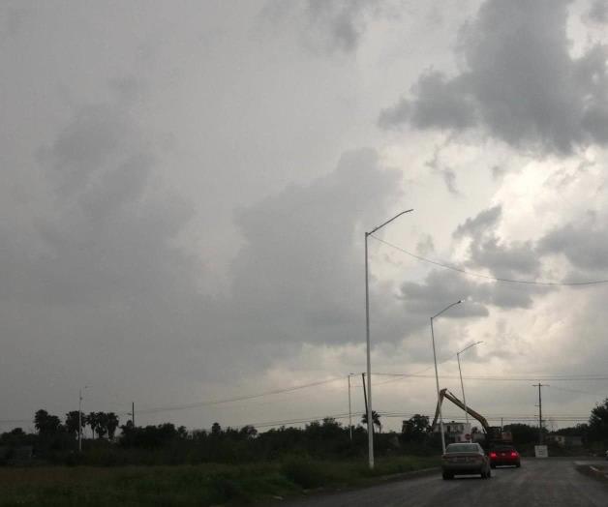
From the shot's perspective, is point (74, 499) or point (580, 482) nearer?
point (74, 499)

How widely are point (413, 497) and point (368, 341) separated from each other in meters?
18.1

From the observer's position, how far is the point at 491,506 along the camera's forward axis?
68.8 ft

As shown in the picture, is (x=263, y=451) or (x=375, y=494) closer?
(x=375, y=494)

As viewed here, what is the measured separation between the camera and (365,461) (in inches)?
1949

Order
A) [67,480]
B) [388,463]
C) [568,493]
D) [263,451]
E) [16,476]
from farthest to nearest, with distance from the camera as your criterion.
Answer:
[263,451], [388,463], [16,476], [67,480], [568,493]

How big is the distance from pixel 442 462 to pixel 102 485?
711 inches

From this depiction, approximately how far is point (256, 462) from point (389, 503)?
23.4 metres

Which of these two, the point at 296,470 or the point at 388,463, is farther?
the point at 388,463

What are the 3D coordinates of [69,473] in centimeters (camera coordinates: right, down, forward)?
(-1252, 1175, 4231)

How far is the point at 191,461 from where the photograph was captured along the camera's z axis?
55844mm

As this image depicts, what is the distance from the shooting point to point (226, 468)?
38125mm

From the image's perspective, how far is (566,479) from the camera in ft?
116

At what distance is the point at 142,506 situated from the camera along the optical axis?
20156mm

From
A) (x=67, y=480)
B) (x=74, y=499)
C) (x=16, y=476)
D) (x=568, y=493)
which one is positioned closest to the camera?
(x=74, y=499)

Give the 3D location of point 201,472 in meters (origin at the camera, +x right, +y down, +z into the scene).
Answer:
(-4.18, 8.98, 32.50)

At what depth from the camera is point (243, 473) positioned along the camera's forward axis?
104 ft

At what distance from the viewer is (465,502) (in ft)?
73.3

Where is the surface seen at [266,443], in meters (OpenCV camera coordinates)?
(-3.38, 17.26, 72.00)

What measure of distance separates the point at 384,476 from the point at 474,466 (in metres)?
6.24

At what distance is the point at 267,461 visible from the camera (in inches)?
1853

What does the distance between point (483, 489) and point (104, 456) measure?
4177 cm

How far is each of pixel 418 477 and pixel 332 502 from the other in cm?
2015
